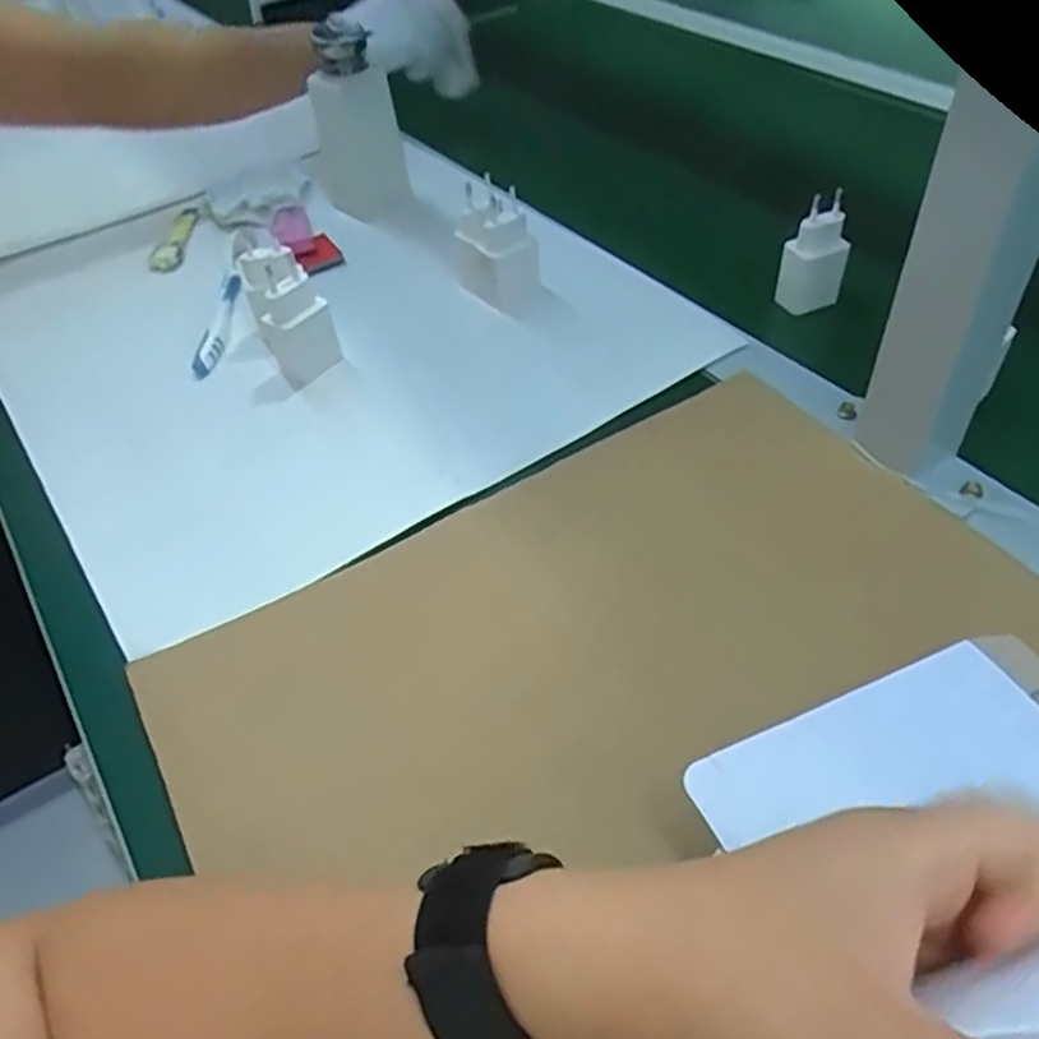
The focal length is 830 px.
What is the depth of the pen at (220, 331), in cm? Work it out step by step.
Edge pixels: (240, 275), (198, 380)
True span across the view ≈ 8.1 cm
Span in the image = √((240 − 198)² + (380 − 275)²) = 113 px
Distance = focal length × true span ÷ span in the image = 830 × 8.1 ÷ 113 = 59.5 cm
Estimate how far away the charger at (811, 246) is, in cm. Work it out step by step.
Edge pixels: (837, 187), (808, 313)
True span across the view ≈ 8.9 cm
Span in the image = √((837 − 808)² + (313 − 187)²) = 129 px
Distance = focal length × true span ÷ span in the image = 830 × 8.9 ÷ 129 = 57.3 cm
